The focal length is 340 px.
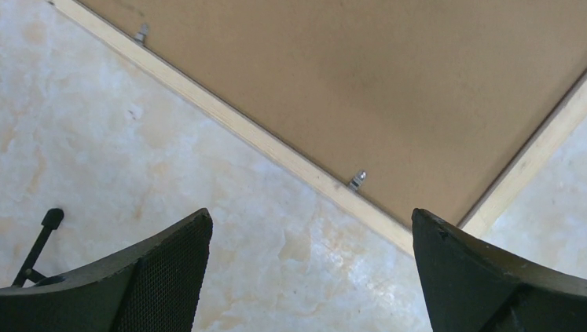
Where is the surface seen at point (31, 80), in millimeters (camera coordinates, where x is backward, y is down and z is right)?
(-369, -89, -274)

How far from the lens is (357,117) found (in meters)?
0.270

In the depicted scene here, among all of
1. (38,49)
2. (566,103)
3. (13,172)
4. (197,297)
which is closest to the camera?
(197,297)

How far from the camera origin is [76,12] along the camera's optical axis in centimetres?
34.2

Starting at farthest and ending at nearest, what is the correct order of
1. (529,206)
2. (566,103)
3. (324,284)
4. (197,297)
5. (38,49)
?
(38,49)
(324,284)
(529,206)
(566,103)
(197,297)

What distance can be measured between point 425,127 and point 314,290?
175 millimetres

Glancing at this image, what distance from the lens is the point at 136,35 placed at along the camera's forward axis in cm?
32.6

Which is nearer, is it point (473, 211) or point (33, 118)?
point (473, 211)

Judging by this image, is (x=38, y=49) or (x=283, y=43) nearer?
(x=283, y=43)

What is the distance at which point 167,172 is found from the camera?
33.8cm

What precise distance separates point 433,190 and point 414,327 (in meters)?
0.127

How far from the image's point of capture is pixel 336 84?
0.272m

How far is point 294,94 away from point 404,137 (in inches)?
3.79

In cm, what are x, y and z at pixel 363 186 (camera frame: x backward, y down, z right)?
(-27.8, 1.7, 5.8)

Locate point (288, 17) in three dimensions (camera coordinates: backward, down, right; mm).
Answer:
(-276, -119, -3)

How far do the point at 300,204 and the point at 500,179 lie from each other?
0.162 m

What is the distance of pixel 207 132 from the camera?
320 mm

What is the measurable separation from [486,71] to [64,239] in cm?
44.8

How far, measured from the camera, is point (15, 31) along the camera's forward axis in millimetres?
366

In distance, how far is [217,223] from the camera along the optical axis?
0.330 meters

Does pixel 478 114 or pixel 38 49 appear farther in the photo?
pixel 38 49

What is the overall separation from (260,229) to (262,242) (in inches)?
0.48

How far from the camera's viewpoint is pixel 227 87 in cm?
30.5
